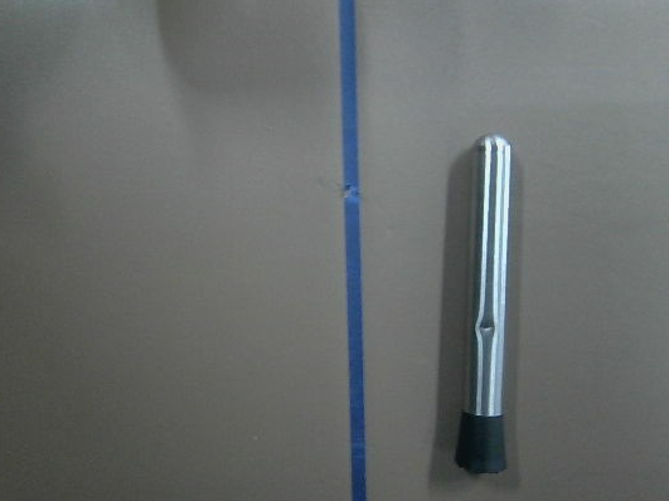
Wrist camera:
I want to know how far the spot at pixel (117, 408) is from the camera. Approximately 37.6 cm.
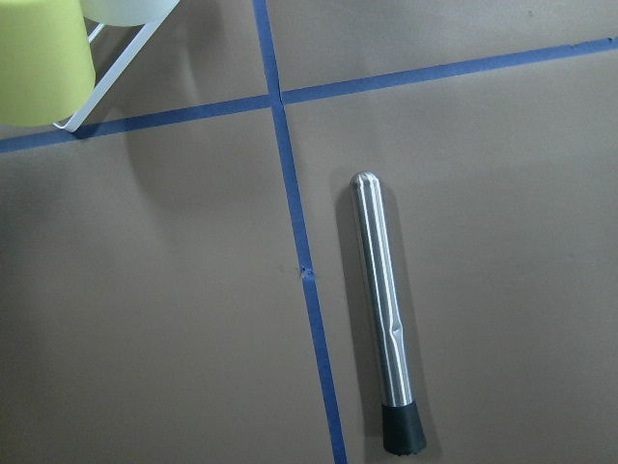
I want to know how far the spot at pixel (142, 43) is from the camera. Approximately 33.2 cm.
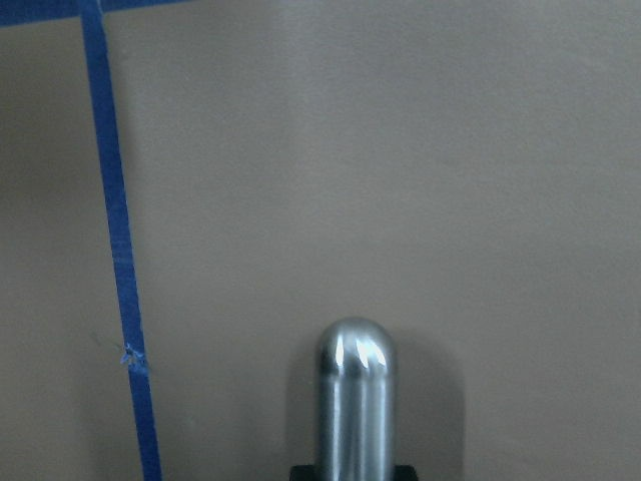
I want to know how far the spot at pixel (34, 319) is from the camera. Approximately 20.2 cm.
